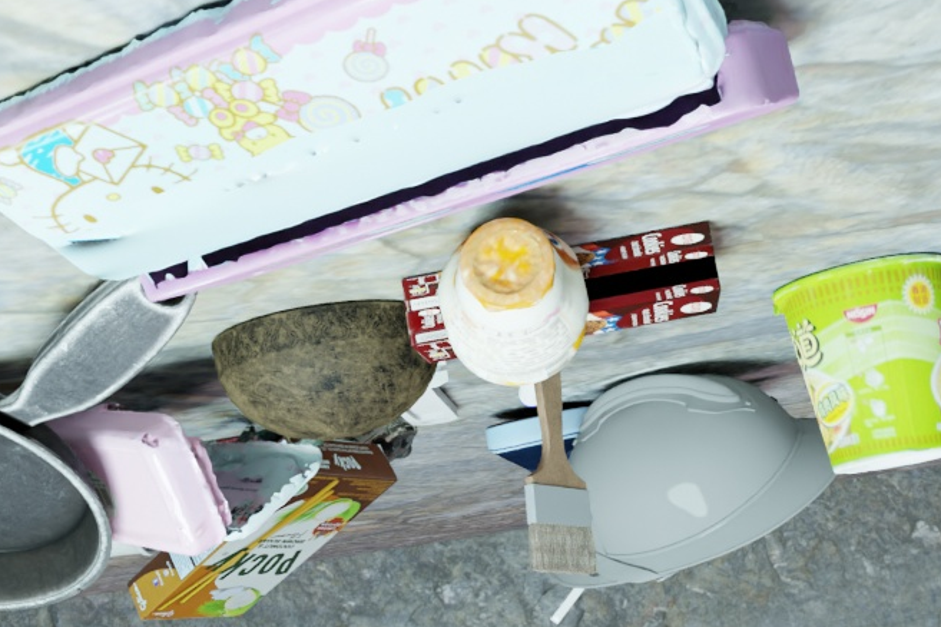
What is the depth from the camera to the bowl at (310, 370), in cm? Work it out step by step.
Opposite edges: (230, 399), (435, 364)
Actual size parallel to the image plane ≈ 10.9 cm
Apparent size = √((435 - 230)² + (399 - 364)²) = 208 px
Focal length ≈ 1310 px
Depth = focal length × actual size / apparent size = 1310 × 10.9 / 208 = 68.6 cm
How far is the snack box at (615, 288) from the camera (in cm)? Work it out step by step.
Opposite edges: (406, 322), (715, 264)
Actual size parallel to the image plane ≈ 14.8 cm
Apparent size = √((715 - 406)² + (322 - 264)²) = 314 px
Depth = focal length × actual size / apparent size = 1310 × 14.8 / 314 = 61.7 cm
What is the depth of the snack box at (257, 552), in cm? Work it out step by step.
Opposite edges: (144, 619), (387, 457)
Actual size parallel to the image plane ≈ 21.1 cm
Apparent size = √((387 - 144)² + (619 - 457)²) = 292 px
Depth = focal length × actual size / apparent size = 1310 × 21.1 / 292 = 94.7 cm
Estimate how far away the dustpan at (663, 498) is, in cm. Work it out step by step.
Opposite edges: (552, 577), (806, 473)
Actual size parallel to the image plane ≈ 24.1 cm
Apparent size = √((806 - 552)² + (577 - 473)²) = 274 px
Depth = focal length × actual size / apparent size = 1310 × 24.1 / 274 = 115.2 cm
